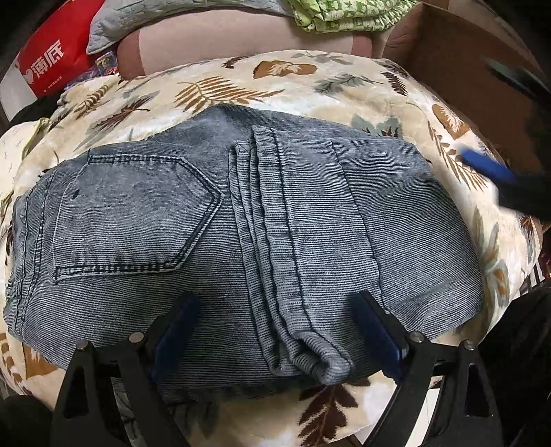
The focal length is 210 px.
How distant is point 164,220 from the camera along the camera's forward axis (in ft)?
0.445

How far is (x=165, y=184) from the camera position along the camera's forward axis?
150mm

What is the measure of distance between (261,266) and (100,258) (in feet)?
0.371

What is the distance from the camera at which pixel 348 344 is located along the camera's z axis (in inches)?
3.98

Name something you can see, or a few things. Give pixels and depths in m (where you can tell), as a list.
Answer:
- leaf-print blanket (240,79): 0.294 m
- cardboard box (447,58)
- red bag (51,51)
- grey quilted pillow (144,20)

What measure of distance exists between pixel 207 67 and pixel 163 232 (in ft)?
1.440

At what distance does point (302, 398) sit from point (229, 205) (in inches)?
5.50

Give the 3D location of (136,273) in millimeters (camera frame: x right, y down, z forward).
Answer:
(-90, 24, 115)

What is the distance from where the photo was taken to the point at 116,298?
0.104 metres

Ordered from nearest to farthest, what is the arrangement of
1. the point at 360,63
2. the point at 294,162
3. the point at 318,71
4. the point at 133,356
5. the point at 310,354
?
the point at 133,356, the point at 310,354, the point at 294,162, the point at 318,71, the point at 360,63

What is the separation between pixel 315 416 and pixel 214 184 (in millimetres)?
179

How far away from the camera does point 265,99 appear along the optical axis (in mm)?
248

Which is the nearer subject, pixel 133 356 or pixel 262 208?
pixel 133 356

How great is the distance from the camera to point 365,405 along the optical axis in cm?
9.8

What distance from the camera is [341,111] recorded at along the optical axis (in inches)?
9.15

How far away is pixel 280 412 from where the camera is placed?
9.6cm

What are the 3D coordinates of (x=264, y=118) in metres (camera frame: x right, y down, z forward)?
(-0.010, -0.118, 0.189)

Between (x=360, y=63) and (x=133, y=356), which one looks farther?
(x=360, y=63)
